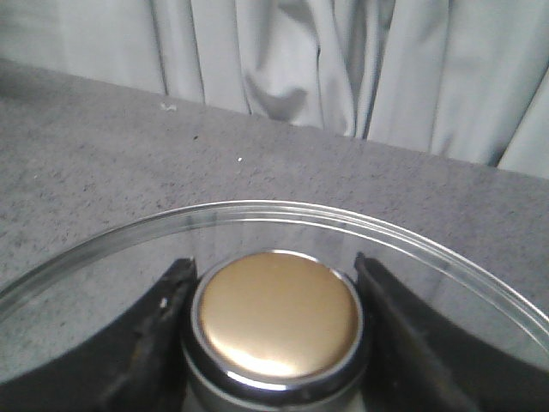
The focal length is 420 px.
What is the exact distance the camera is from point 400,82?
491mm

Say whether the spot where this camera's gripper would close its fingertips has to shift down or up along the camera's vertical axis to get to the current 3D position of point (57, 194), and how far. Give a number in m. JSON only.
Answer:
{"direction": "up", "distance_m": 0.027}

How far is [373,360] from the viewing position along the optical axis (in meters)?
0.099

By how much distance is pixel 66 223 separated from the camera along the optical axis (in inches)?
15.63

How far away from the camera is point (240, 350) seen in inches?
3.27

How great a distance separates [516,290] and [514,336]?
0.213 metres

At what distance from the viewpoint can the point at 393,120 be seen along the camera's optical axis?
1.722ft

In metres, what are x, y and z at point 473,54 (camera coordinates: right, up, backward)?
(0.220, 0.148, -0.472)

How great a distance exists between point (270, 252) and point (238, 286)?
0.014 metres

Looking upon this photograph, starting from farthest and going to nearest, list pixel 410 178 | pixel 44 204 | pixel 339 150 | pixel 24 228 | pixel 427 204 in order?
pixel 339 150, pixel 410 178, pixel 427 204, pixel 44 204, pixel 24 228

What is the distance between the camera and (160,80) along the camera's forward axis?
2.067 feet

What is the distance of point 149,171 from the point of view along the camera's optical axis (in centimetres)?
47.5

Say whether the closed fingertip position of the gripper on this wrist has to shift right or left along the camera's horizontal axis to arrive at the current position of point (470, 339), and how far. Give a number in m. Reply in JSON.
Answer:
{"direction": "right", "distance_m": 0.036}

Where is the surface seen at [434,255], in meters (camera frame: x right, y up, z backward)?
(0.078, -0.032, -0.208)

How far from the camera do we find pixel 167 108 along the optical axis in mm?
601

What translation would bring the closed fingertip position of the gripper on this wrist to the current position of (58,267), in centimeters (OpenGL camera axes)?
(-9.9, -0.3, -7.9)

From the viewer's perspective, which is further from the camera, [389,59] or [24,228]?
[389,59]

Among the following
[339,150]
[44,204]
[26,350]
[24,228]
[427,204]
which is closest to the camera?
[26,350]

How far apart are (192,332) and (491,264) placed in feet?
1.204

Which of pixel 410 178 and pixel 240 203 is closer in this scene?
pixel 240 203

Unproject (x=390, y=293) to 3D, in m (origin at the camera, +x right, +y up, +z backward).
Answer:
(0.026, -0.023, -0.096)

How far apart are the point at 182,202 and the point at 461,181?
31.6cm

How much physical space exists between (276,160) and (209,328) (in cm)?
42.2

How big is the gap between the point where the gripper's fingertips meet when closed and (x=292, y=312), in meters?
0.026

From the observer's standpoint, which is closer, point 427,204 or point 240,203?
point 240,203

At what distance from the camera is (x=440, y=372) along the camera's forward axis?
0.225 feet
